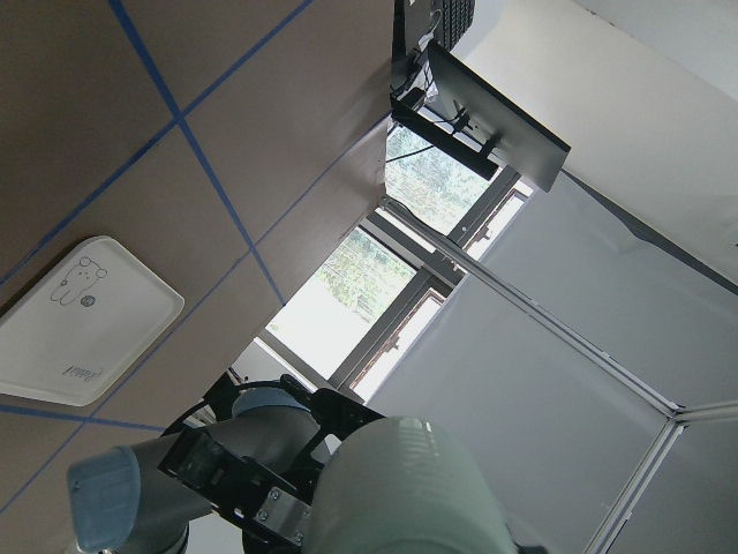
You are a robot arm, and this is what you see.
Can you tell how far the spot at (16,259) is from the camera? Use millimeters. 549 millimeters
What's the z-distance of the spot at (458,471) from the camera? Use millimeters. 174 millimeters
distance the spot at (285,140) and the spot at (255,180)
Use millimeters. 79 millimeters
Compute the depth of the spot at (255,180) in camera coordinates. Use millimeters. 841 millimeters
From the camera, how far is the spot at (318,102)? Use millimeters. 842 millimeters
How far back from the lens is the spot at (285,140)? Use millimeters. 832 millimeters
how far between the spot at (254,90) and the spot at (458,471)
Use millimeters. 626 millimeters
